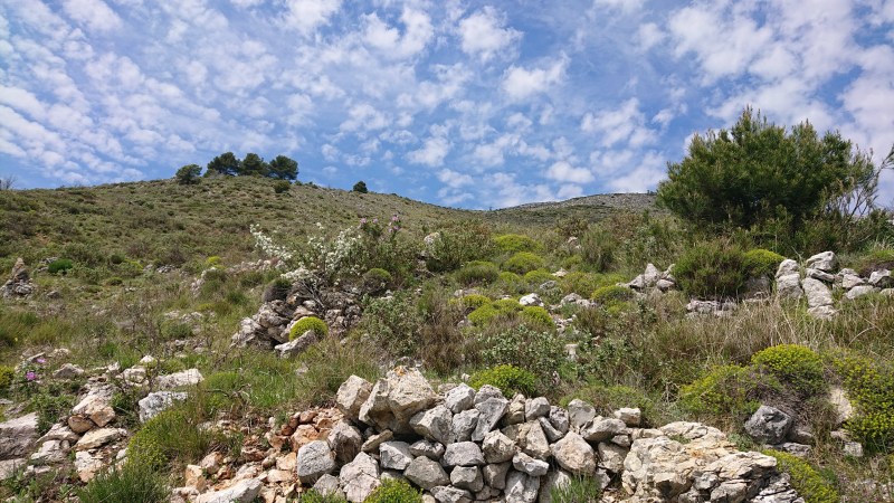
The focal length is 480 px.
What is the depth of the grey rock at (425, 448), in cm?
399.2
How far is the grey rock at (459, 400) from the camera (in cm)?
417.2
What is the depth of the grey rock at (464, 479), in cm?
372.9
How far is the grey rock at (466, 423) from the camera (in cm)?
397.7
